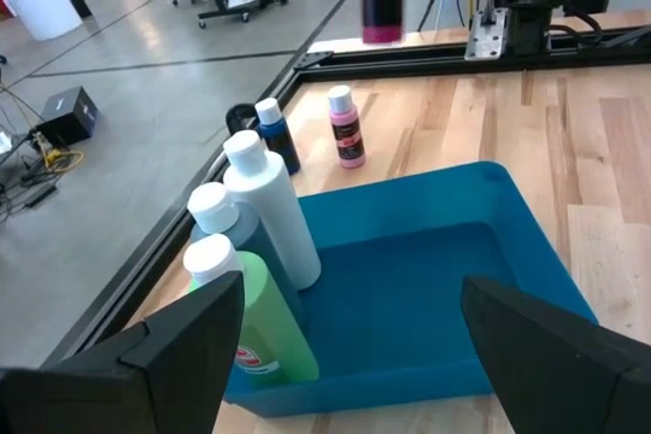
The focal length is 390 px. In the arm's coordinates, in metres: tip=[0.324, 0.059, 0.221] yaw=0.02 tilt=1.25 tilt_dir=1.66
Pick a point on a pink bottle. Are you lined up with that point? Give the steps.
Pink bottle: pixel (344, 127)
Spot straight below the gripper: below the picture
Offset right in the picture ~ -0.006 m
Offset up in the picture ~ 0.355 m
Picture right, in the arm's axes = (cos(yaw), sin(yaw)) = (cos(0.02), sin(0.02)) = (1.000, 0.020)
Picture up, in the arm's axes = (-sin(yaw), cos(yaw)) = (-0.020, 1.000)
Move = offset right * picture right + offset up * picture up = -0.006 * (1.000, 0.020) + 0.355 * (-0.020, 1.000) = (-0.013, 0.355) m
New position = tip + move = (0.324, 0.059) + (-0.013, 0.355) = (0.311, 0.414) m
Length of the move = sqrt((-0.013)**2 + 0.355**2) = 0.355 m
Lined up (within 0.02 m)? 0.355 >= 0.02, so no
